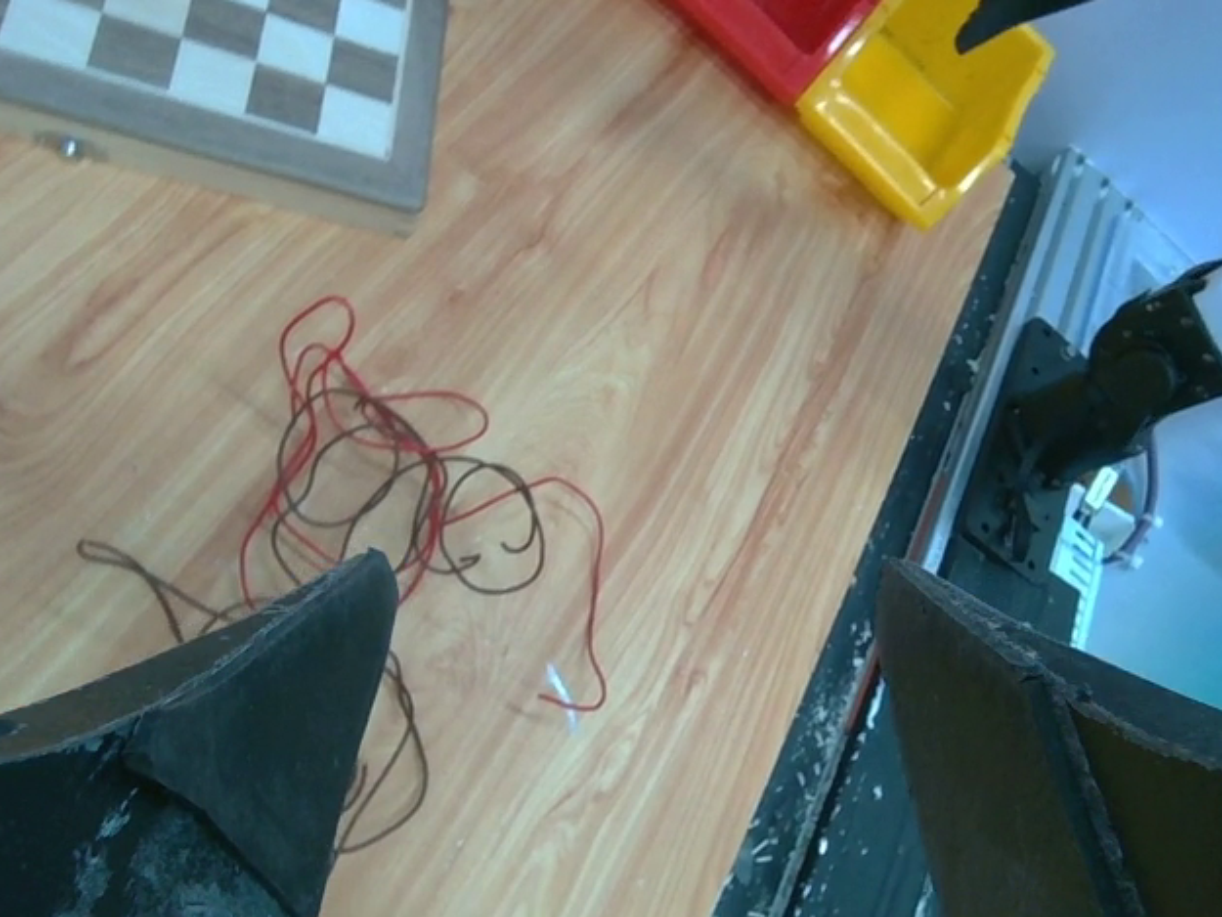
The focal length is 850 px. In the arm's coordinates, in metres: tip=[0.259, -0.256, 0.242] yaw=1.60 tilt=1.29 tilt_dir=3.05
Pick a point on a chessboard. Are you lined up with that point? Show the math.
Chessboard: pixel (253, 96)
Spot straight below the gripper: (416, 711)
Offset right in the image ≈ -0.105 m
Offset up in the image ≈ 0.259 m
Image right, in the arm's axes = (cos(yaw), sin(yaw)) = (cos(1.60), sin(1.60)) = (-0.029, 1.000)
Image up, in the arm's axes = (-sin(yaw), cos(yaw)) = (-1.000, -0.029)
Move = offset right * image right + offset up * image up = -0.105 * (-0.029, 1.000) + 0.259 * (-1.000, -0.029) = (-0.256, -0.113) m
Goal = tip + move = (0.259, -0.256) + (-0.256, -0.113) = (0.003, -0.369) m
Length of the move = sqrt((-0.256)^2 + (-0.113)^2) = 0.280 m
Lined up (within 0.02 m)? 0.280 >= 0.02, so no
